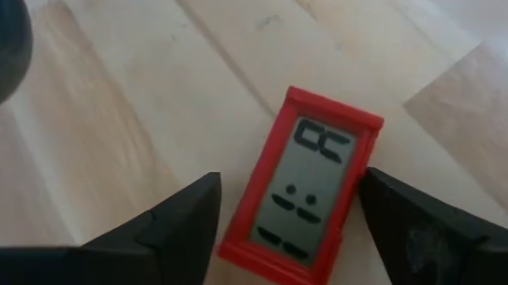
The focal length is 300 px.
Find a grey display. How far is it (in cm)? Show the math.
Position in the image: (307, 188)
Edge pixels: (279, 251), (327, 126)
Size in pixels = sqrt((327 - 279)^2 + (251 - 126)^2) = 134 px
True size ≈ 4.5 cm
Distance from the camera = focal length * true size / size in pixels = 300 * 4.5 / 134 = 10.1 cm
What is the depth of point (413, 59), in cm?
12.5
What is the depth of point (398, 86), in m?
0.12
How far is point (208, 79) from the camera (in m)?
0.13
